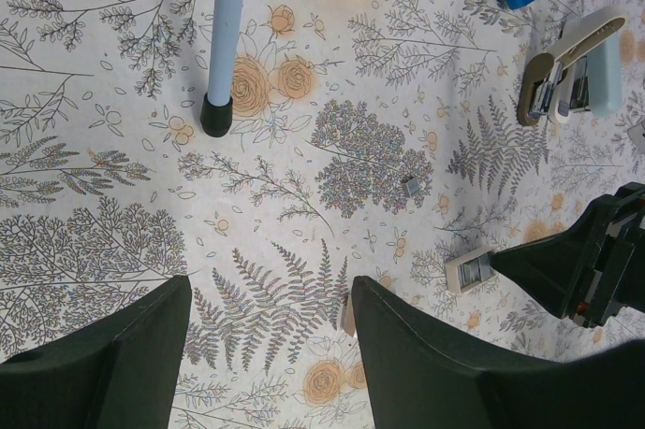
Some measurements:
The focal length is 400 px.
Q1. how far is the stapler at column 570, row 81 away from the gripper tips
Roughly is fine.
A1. Around 16in, I'd say.

